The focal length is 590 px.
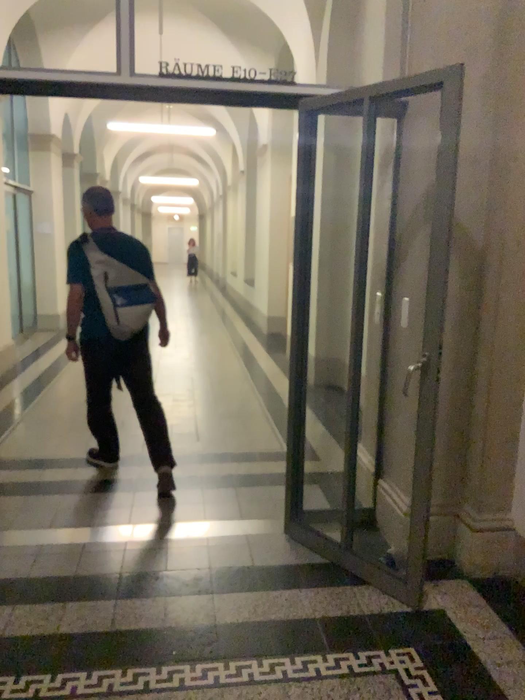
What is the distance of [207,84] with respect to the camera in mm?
2744

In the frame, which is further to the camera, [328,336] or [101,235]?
[328,336]

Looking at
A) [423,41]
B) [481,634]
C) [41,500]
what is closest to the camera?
[481,634]

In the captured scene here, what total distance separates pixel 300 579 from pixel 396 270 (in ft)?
4.95

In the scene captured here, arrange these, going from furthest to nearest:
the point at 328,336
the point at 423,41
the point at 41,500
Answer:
the point at 328,336, the point at 41,500, the point at 423,41

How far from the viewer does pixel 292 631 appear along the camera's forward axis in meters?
2.27

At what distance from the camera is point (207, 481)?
12.0 feet

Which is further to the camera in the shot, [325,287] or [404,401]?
[325,287]

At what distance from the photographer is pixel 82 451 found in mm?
4121

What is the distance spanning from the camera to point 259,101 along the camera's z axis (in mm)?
2736

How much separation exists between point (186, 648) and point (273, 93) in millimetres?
2377

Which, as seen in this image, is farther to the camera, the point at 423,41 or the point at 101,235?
the point at 101,235

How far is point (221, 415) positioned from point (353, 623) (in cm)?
270

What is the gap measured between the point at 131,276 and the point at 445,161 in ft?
6.41

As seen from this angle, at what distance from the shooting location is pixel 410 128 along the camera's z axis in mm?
2688

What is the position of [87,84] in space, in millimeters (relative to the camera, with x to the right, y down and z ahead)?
(-781, -1157, 2645)

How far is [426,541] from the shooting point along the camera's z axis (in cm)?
281

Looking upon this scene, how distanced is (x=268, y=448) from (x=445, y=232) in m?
2.45

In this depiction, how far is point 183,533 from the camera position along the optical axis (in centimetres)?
299

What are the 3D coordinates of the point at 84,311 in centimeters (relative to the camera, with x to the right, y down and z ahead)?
(-102, -18, 340)

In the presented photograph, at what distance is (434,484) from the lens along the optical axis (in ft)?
9.14

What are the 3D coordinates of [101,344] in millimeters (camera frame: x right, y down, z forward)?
(-941, 13, 3459)

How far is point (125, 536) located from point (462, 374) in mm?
1832
